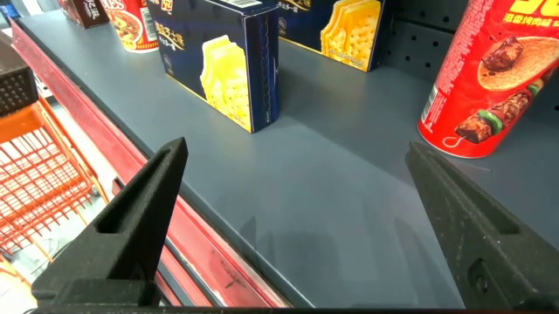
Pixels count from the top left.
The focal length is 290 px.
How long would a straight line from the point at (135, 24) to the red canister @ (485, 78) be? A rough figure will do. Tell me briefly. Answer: Looks like 387 millimeters.
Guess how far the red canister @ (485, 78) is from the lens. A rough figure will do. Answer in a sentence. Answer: It's 210 millimeters away.
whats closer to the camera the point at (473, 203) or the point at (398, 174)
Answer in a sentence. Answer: The point at (473, 203) is closer to the camera.
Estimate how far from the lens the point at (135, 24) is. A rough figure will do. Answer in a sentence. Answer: It's 368 millimeters away.
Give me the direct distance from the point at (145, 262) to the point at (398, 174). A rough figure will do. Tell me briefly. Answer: Somewhere around 213 millimeters.
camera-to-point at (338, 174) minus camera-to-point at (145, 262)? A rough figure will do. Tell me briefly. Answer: By about 163 millimeters.
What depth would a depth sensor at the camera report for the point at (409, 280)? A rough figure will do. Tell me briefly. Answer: About 182 millimeters.
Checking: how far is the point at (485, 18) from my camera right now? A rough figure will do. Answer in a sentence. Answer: Its depth is about 193 millimeters.
